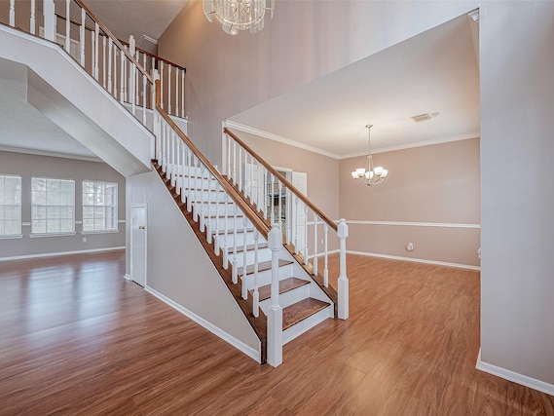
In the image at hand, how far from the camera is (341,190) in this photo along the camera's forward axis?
6.78 meters

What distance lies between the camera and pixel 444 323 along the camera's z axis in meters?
2.69

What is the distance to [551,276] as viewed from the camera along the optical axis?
5.60 ft

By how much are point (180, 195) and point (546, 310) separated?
3.23 meters

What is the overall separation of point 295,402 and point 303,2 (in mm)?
3988

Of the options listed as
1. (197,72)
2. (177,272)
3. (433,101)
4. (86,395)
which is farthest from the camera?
(197,72)

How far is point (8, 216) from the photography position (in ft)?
18.2

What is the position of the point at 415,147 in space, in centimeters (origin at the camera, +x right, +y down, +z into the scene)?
(295, -130, 567)

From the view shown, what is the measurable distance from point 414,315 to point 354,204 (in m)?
3.87

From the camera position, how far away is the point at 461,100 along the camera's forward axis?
3548 mm

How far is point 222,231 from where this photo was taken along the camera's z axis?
10.1ft

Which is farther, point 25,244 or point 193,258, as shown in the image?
point 25,244

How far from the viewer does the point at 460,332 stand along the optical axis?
250 centimetres

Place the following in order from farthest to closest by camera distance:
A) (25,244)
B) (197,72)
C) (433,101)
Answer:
1. (25,244)
2. (197,72)
3. (433,101)

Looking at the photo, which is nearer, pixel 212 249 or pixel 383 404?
pixel 383 404

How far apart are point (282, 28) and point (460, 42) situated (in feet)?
6.61

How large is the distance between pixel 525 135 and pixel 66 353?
3757 mm

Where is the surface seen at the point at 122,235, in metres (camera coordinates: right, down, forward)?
(-4.58, 0.80, 7.29)

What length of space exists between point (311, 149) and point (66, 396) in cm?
543

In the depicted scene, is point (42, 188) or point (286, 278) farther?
point (42, 188)

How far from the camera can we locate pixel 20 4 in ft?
15.0

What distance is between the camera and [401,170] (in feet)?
19.1

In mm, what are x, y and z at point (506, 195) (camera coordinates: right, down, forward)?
(1557, -86, 1833)
